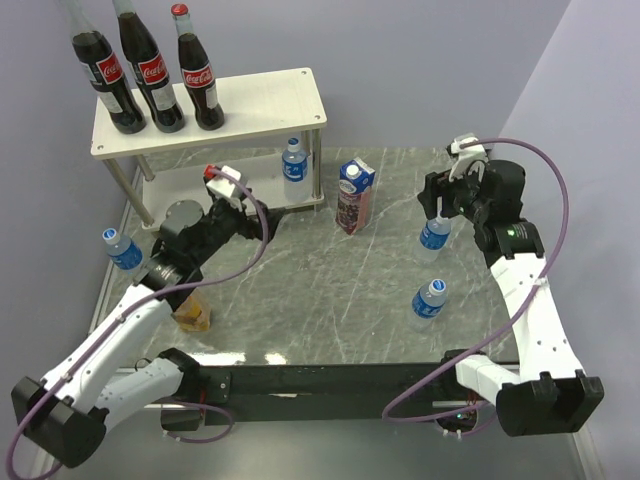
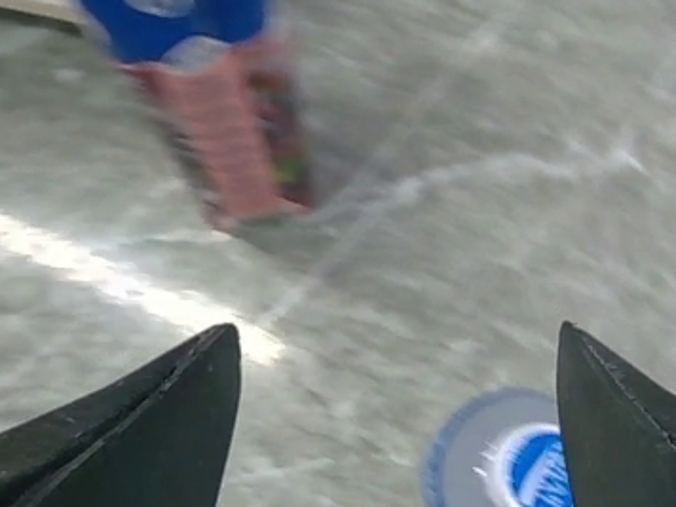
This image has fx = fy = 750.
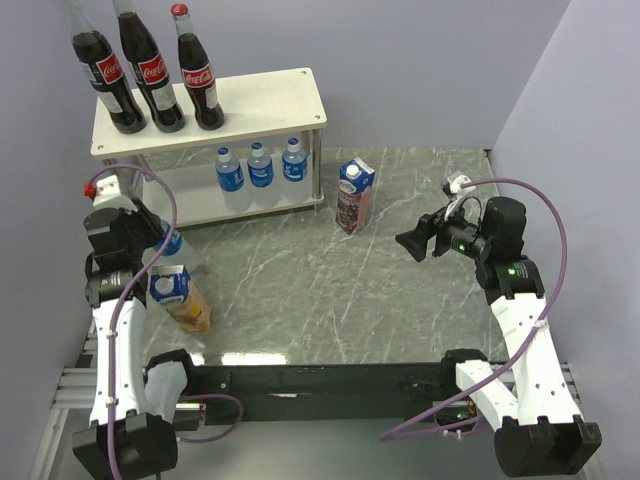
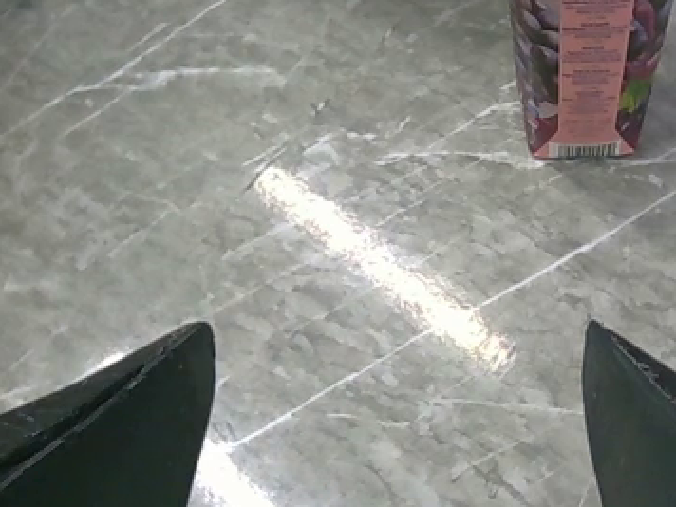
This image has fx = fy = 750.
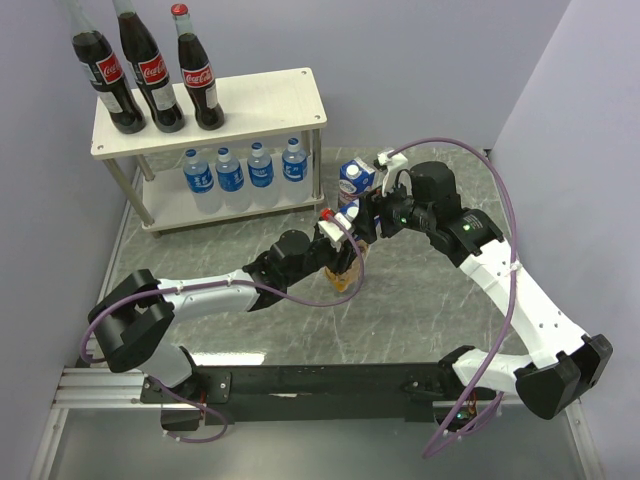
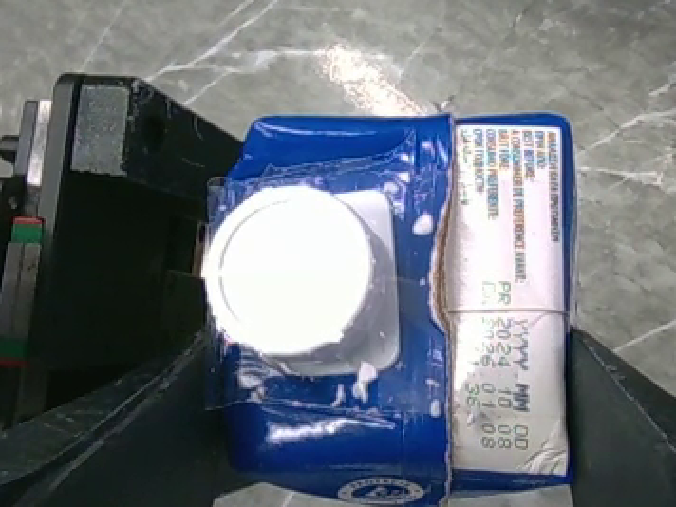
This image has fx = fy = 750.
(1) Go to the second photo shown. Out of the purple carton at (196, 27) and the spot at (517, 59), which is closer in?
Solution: I'd say the purple carton at (196, 27).
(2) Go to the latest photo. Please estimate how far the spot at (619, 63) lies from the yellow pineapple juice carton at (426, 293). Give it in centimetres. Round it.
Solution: Around 33 centimetres, point to point.
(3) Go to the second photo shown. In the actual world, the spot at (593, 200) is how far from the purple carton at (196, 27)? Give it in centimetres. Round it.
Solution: Roughly 28 centimetres.
